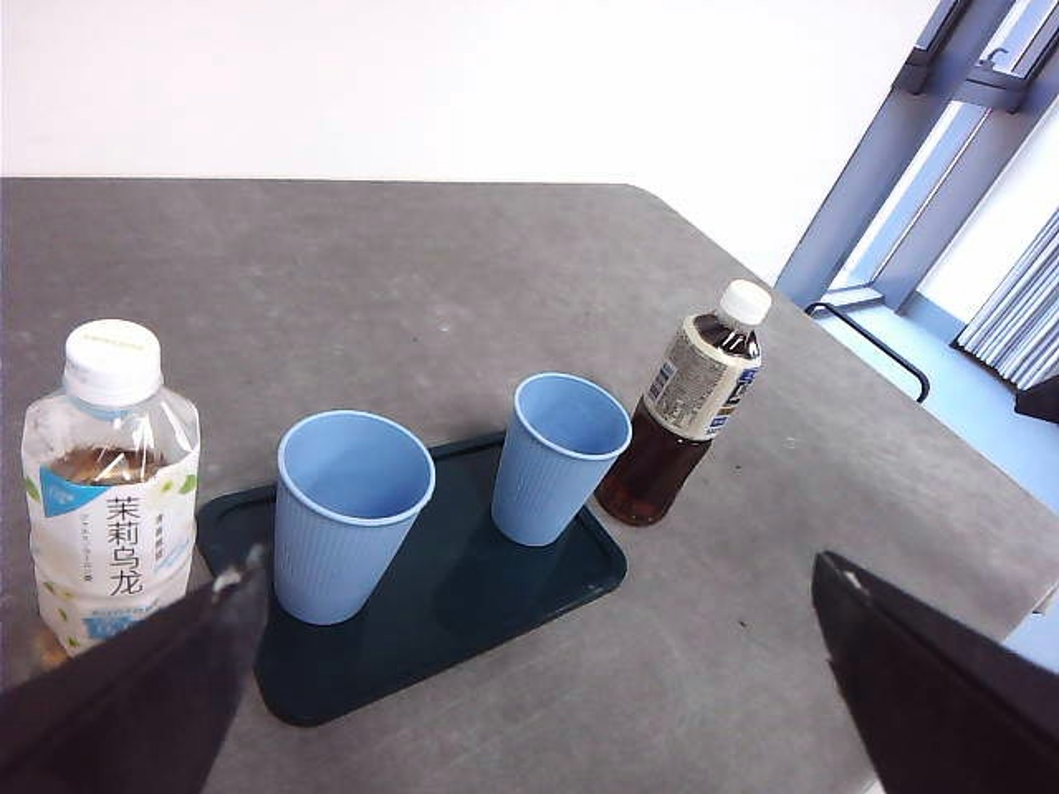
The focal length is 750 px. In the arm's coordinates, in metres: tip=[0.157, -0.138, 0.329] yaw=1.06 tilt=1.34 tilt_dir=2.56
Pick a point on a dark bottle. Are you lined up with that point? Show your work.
Dark bottle: at (687, 416)
Where the gripper would land, going straight down: below the picture
Error right in the picture ≈ 0.168 m
Error up in the picture ≈ 0.358 m
Picture right, in the arm's axes = (cos(yaw), sin(yaw)) = (cos(1.06), sin(1.06)) = (0.489, 0.872)
Picture up, in the arm's axes = (-sin(yaw), cos(yaw)) = (-0.872, 0.489)
Move = error right × picture right + error up × picture up = 0.168 × (0.489, 0.872) + 0.358 × (-0.872, 0.489) = (-0.230, 0.322) m
Goal = tip + move = (0.157, -0.138) + (-0.230, 0.322) = (-0.073, 0.184) m
Length of the move = √((-0.230)² + 0.322²) = 0.396 m
Lined up (within 0.02 m)? 0.396 ≥ 0.02, so no
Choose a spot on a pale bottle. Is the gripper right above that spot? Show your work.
Pale bottle: at (108, 480)
Where the gripper would land, going straight down: below the picture
Error right in the picture ≈ -0.127 m
Error up in the picture ≈ 0.126 m
Picture right, in the arm's axes = (cos(yaw), sin(yaw)) = (cos(1.06), sin(1.06)) = (0.489, 0.872)
Picture up, in the arm's axes = (-sin(yaw), cos(yaw)) = (-0.872, 0.489)
Move = error right × picture right + error up × picture up = -0.127 × (0.489, 0.872) + 0.126 × (-0.872, 0.489) = (-0.172, -0.049) m
Goal = tip + move = (0.157, -0.138) + (-0.172, -0.049) = (-0.015, -0.187) m
Length of the move = √((-0.172)² + (-0.049)²) = 0.179 m
Lined up (within 0.02 m)? 0.179 ≥ 0.02, so no
